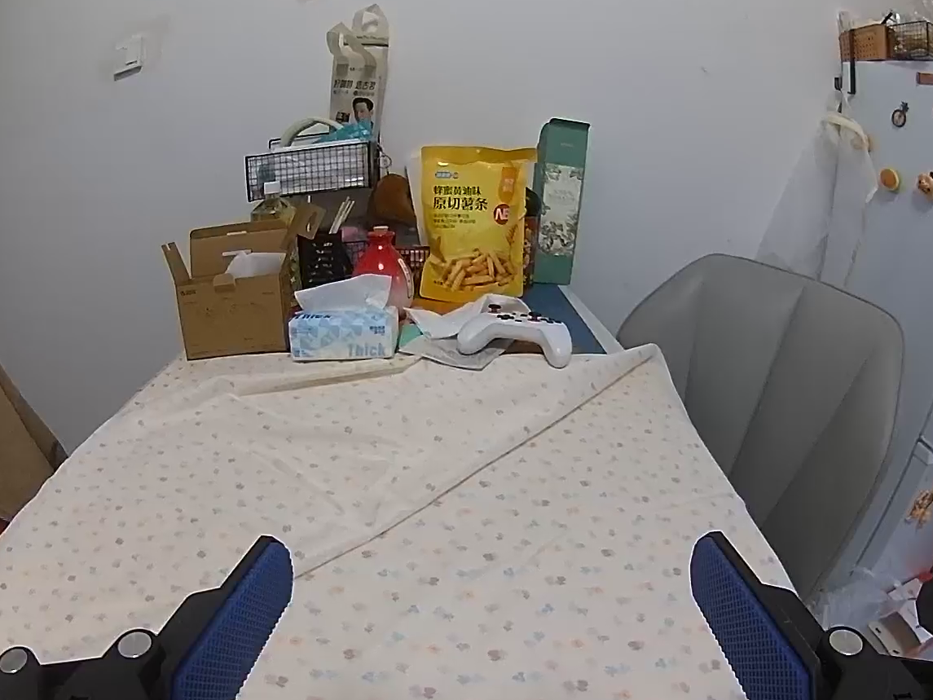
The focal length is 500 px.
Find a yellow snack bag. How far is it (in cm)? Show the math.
Location: (473, 224)
Edges: (421, 227), (524, 230)
Size in pixels = sqrt((524 - 421)**2 + (230 - 227)**2) = 103 px
Physical size ~ 18.2 cm
Depth = focal length * physical size / size in pixels = 500 * 18.2 / 103 = 88.3 cm
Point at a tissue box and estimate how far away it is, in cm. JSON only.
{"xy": [345, 334], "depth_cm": 60.7}
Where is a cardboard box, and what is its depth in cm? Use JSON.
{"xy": [233, 289], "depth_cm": 60.0}
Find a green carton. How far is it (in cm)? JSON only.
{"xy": [561, 204], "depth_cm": 96.1}
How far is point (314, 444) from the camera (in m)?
0.459
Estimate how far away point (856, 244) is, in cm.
89.0
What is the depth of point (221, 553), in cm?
32.4
